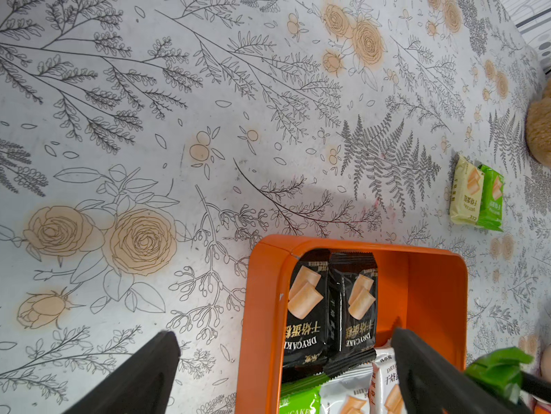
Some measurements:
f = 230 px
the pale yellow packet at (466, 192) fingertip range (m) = 0.312
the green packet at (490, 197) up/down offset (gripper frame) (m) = down by 0.042
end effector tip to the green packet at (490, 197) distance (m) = 0.365
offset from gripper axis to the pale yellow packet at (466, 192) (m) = right by 0.235, down by 0.027
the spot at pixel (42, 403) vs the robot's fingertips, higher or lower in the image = lower
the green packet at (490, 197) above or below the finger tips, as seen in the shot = above
